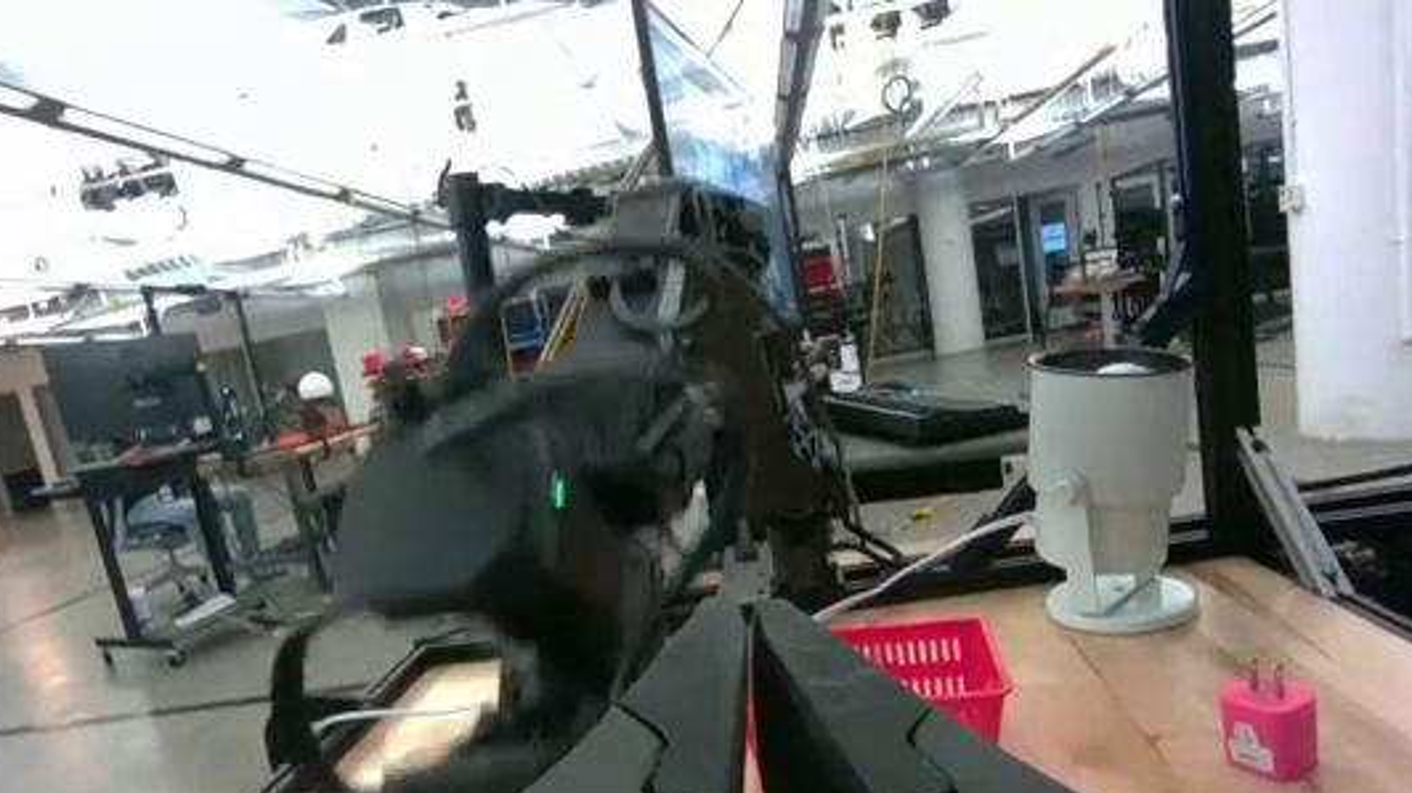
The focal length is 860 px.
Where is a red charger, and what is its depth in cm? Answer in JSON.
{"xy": [1272, 728], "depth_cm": 43.4}
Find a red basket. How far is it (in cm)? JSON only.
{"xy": [940, 659], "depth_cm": 58.4}
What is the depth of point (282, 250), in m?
4.298
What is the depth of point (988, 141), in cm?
404.4
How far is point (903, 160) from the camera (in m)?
4.087
